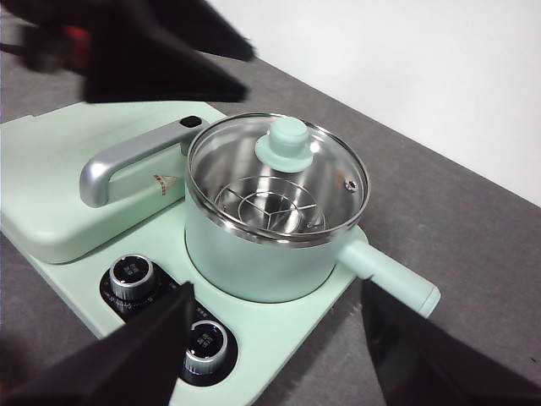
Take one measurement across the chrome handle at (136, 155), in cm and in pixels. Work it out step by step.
True size ≈ 13.0 cm
Endpoints: (79, 193), (196, 116)
Apparent size = sqrt((196 - 79)^2 + (193 - 116)^2) = 140 px
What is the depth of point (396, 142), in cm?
66.4
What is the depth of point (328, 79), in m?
0.737
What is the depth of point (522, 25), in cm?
52.2
